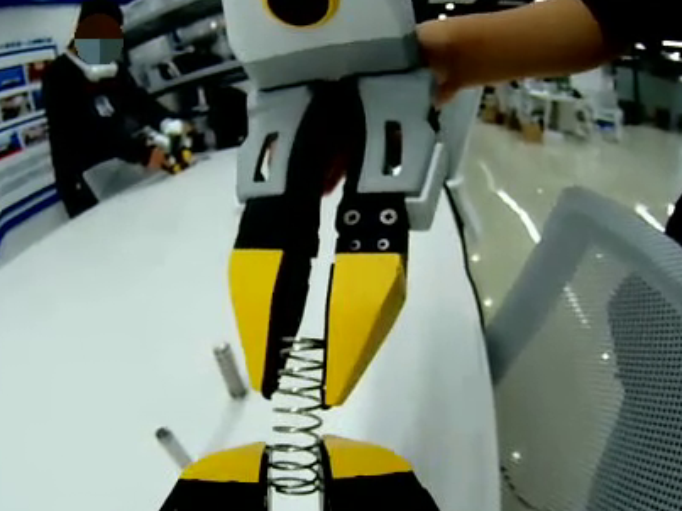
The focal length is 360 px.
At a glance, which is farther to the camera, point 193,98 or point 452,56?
point 193,98

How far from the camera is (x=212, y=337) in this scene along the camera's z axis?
363 millimetres

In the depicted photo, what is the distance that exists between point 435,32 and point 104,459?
39.3 cm

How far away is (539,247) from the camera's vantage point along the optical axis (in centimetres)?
28.7

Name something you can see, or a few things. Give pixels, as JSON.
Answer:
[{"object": "spring", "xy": [298, 410]}]

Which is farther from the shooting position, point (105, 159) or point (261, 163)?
point (105, 159)

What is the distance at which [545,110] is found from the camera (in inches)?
169.18

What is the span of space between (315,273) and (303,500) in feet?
0.987

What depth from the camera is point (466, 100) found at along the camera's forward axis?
94.4 cm

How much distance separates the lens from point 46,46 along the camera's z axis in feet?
5.223

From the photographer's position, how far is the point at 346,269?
0.107 metres

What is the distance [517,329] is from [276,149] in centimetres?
27.3

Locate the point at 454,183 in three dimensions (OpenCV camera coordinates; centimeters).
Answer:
(31.7, -19.8, 94.8)

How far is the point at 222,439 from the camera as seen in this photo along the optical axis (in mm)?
245

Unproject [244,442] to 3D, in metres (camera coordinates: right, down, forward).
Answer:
(-0.070, 0.144, 0.242)

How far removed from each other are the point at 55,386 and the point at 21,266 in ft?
2.176

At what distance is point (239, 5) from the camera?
10.8 centimetres

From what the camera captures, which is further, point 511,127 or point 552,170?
point 511,127
